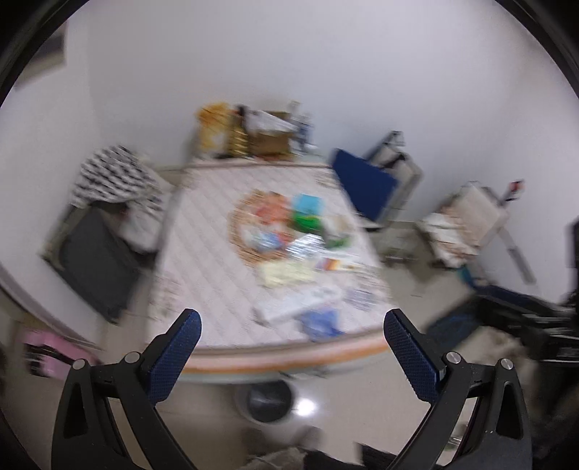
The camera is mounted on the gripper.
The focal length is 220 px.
farthest of the surface at <286, 199> and the surface at <199, 350>: the surface at <286, 199>
farther from camera (the surface at <237, 119> vs the surface at <309, 277>): the surface at <237, 119>
the table at <214, 260> camera distance: 61.8 centimeters
distance from camera to the surface at <198, 265>: 59.9 centimeters
more distant: the surface at <224, 210> or the surface at <246, 251>: the surface at <224, 210>
